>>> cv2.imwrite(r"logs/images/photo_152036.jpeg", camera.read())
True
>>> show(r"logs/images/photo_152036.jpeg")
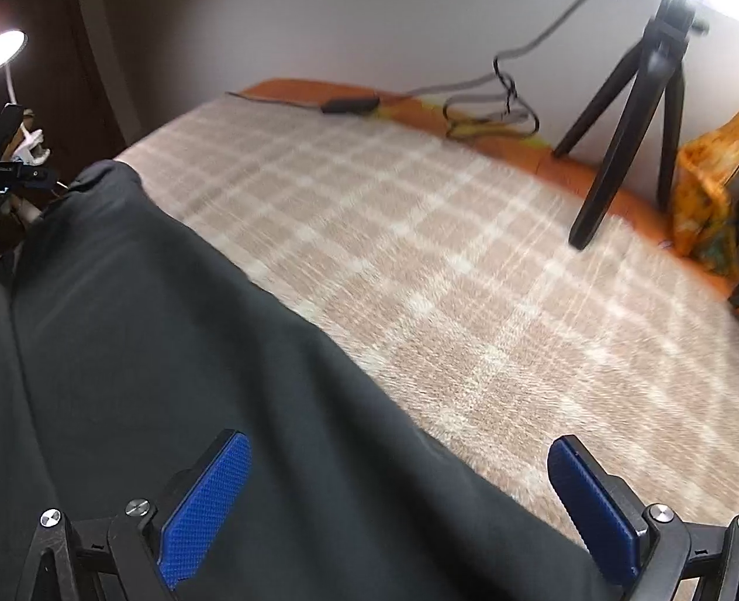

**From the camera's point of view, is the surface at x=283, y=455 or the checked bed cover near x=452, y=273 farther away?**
The checked bed cover near x=452, y=273.

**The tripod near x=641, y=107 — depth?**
6.4 in.

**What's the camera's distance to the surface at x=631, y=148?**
7.1 in.

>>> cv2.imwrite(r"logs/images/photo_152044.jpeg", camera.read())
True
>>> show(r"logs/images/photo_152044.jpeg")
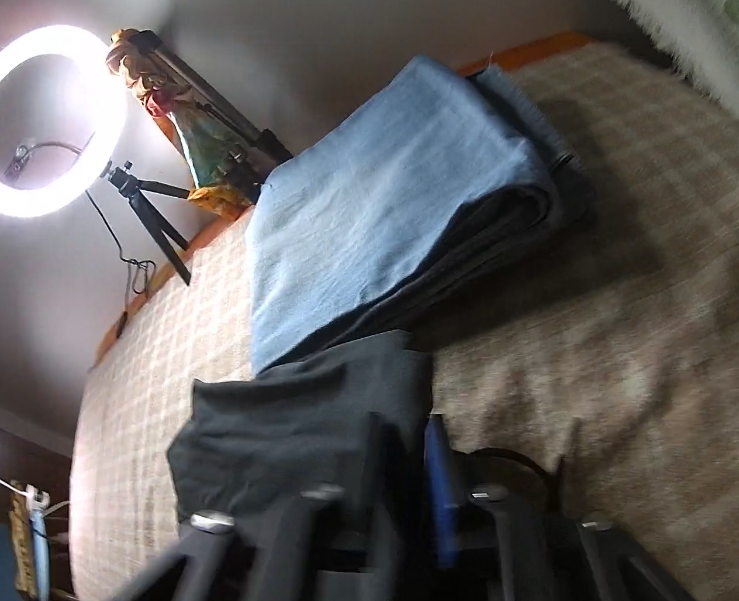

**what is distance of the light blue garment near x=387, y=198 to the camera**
10.0 in.

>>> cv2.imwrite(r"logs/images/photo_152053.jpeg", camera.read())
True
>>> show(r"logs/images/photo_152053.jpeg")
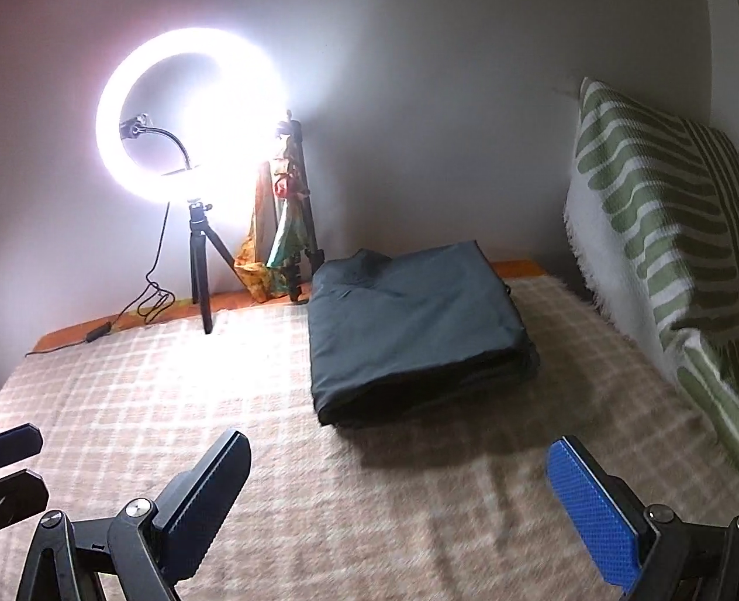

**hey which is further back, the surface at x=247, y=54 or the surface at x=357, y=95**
The surface at x=357, y=95.

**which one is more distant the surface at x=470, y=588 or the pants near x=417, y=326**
The pants near x=417, y=326.

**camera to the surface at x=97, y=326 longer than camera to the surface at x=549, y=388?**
Yep.

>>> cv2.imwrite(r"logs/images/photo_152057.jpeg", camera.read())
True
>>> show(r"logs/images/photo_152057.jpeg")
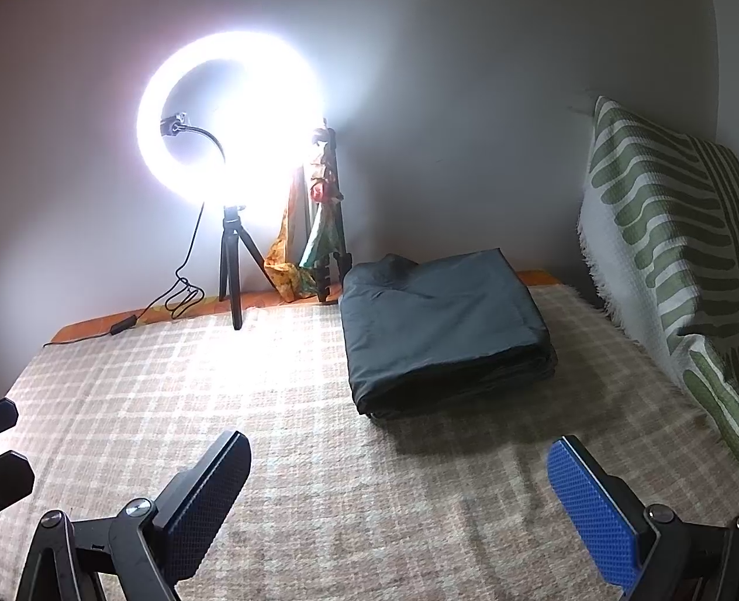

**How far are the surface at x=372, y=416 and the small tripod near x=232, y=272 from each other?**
13.8 in.

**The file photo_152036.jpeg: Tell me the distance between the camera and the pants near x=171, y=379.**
6.7 in.

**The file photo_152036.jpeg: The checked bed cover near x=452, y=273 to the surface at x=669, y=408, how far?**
6.0 in.

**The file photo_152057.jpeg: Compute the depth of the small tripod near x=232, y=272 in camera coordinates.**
22.6 in.

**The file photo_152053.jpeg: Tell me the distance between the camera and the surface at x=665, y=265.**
17.4 in.

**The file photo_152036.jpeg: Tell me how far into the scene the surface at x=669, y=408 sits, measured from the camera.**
5.5 in.

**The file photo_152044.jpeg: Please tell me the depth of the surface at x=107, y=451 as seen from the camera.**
16.5 in.

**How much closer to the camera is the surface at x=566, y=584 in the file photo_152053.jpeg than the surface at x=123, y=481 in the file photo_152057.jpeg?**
4.1 in.

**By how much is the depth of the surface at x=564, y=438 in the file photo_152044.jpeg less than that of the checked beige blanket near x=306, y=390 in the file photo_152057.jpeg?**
10.3 in.

